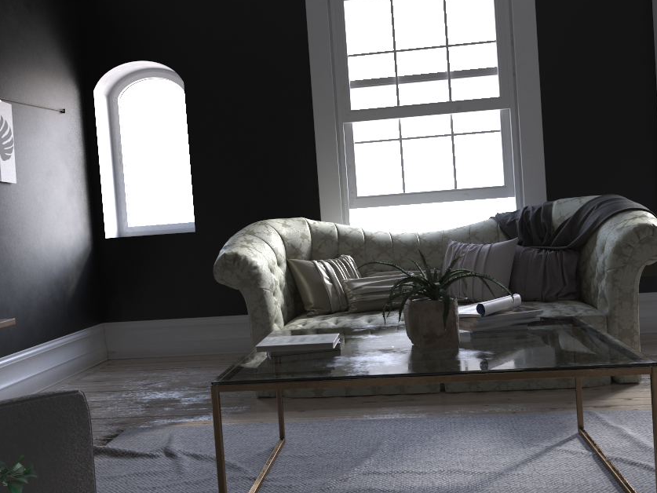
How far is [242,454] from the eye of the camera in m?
3.30

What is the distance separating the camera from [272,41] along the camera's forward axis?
5955mm

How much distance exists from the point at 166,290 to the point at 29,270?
4.33ft

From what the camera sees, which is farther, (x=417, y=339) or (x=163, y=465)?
(x=163, y=465)

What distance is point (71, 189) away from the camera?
229 inches

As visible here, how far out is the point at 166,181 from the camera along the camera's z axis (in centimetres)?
647

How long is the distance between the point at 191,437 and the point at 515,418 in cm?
169

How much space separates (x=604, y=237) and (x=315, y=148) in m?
2.46

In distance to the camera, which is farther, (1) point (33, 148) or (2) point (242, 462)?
(1) point (33, 148)

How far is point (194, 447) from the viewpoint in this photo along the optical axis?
136 inches

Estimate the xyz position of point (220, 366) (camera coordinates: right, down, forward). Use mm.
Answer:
(-856, 953, 5534)

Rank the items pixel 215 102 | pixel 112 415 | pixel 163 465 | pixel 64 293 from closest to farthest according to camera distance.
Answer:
pixel 163 465 → pixel 112 415 → pixel 64 293 → pixel 215 102

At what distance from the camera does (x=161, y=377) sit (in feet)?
17.2

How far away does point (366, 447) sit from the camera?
129 inches

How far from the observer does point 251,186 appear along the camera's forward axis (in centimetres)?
603

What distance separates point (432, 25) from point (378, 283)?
91.4 inches

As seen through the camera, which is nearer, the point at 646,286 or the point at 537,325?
the point at 537,325

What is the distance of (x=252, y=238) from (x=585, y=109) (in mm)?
2969

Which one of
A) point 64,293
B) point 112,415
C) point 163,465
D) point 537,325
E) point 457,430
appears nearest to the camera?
point 537,325

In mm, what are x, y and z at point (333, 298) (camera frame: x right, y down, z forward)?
(38, 361, 4806)

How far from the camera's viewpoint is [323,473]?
9.76ft

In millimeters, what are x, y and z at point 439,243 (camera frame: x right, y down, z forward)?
(831, -20, 5227)

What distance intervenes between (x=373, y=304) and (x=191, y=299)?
2.08m
